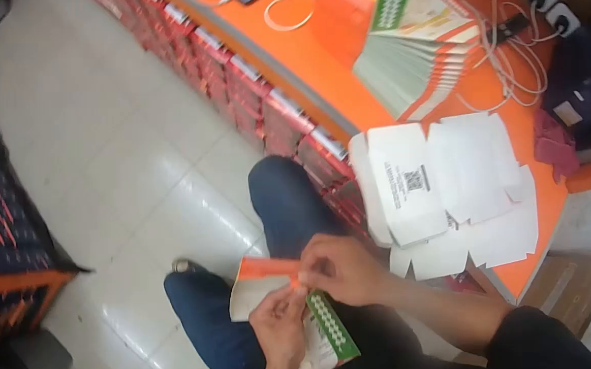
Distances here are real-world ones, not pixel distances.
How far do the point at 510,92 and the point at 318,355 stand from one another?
1.981ft

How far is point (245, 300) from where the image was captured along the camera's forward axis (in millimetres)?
453

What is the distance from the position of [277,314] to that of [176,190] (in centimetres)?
99.5

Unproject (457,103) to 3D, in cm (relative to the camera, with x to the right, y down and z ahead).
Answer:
(28.0, -14.2, 47.6)

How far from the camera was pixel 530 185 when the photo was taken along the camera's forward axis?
0.467m

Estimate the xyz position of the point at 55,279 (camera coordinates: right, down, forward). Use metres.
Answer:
(-1.026, 0.398, 0.997)

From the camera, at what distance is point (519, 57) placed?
52.7cm

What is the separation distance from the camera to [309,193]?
598mm

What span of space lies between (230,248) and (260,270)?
887mm

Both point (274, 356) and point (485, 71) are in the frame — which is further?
point (485, 71)

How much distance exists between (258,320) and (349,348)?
5.16 inches

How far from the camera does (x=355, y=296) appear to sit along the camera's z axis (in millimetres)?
345

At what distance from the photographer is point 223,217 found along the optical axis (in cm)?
123.5

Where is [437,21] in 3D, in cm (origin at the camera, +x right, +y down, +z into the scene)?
(19.1, -22.2, 34.8)

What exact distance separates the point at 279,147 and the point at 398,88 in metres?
0.451

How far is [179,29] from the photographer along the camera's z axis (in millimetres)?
652

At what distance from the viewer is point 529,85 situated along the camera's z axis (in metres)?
0.510

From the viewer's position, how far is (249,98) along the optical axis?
68.9 cm

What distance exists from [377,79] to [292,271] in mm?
301
